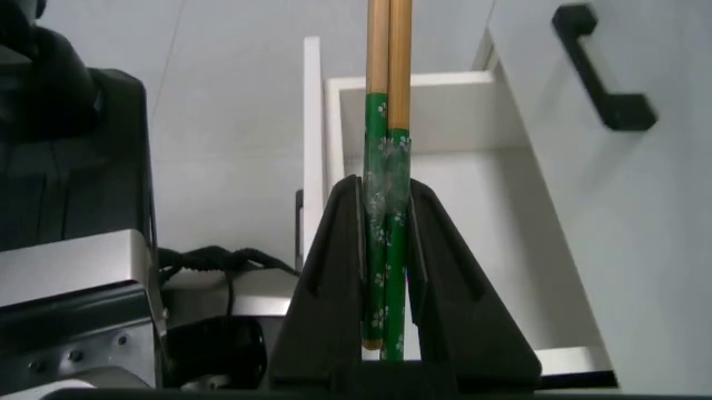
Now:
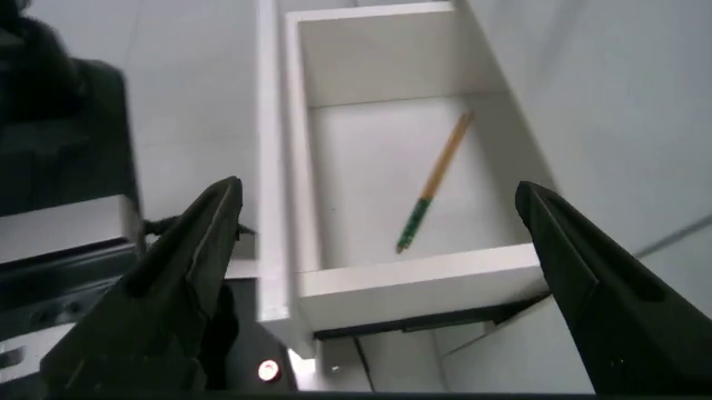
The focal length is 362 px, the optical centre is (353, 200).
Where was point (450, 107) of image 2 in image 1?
[481, 162]
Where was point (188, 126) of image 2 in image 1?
[218, 141]
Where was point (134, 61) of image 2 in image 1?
[167, 72]
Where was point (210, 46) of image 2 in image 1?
[241, 58]
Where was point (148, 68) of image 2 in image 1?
[181, 79]
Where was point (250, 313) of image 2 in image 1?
hidden
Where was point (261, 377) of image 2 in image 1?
out of view
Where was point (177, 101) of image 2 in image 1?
[208, 115]
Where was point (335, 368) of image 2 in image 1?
out of view
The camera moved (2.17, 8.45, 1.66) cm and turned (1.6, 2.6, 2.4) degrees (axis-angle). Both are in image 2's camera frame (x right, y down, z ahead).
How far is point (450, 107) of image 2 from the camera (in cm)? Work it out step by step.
Same point in image 1: (481, 162)
Lens distortion: small
Without the rotation = (481, 162) rotated by (-1.6, -2.6, -2.4) degrees = (461, 168)
Parallax in y = 168 - 107 = 61 px
Pixels from centre = 168 - 200 = -32 px
Depth = (focal length · move down - pixels from centre · move ahead) / parallax = (362 · 8.45 - (-32) · 1.66) / 61 = (3058.9 - (-53.12)) / 61 = 3112.02 / 61 = 51.0 cm
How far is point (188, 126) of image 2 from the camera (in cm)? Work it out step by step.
Same point in image 1: (218, 141)
Lens distortion: small
Without the rotation = (218, 141) rotated by (-1.6, -2.6, -2.4) degrees = (197, 156)
Parallax in y = 156 - 126 = 30 px
Pixels from centre = 156 - 200 = -44 px
Depth = (focal length · move down - pixels from centre · move ahead) / parallax = (362 · 8.45 - (-44) · 1.66) / 30 = (3058.9 - (-73.04)) / 30 = 3131.94 / 30 = 104.4 cm
